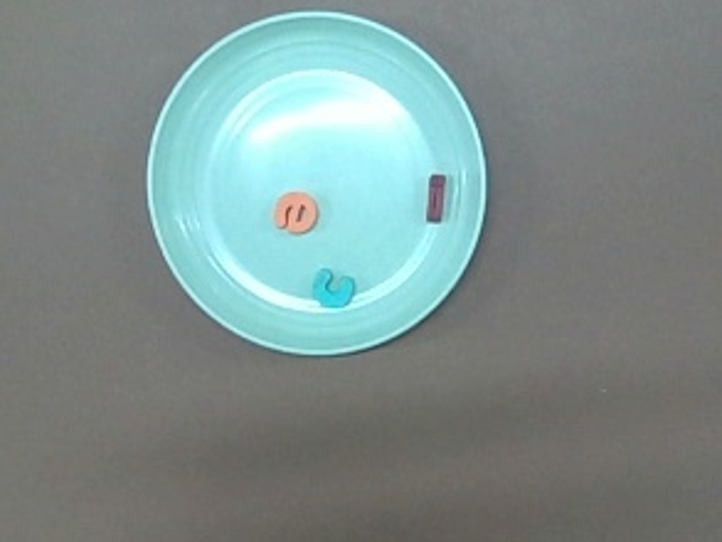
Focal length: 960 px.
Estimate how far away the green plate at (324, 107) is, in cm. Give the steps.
Actual span ≈ 19.7 cm
Opposite edges: (316, 13), (316, 353)
Apparent span = 353 − 13 = 340 px
Distance from the camera = focal length × actual span / apparent span = 960 × 19.7 / 340 = 55.6 cm
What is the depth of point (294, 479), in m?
0.603
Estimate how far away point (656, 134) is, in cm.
56.7
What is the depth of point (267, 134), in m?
0.569
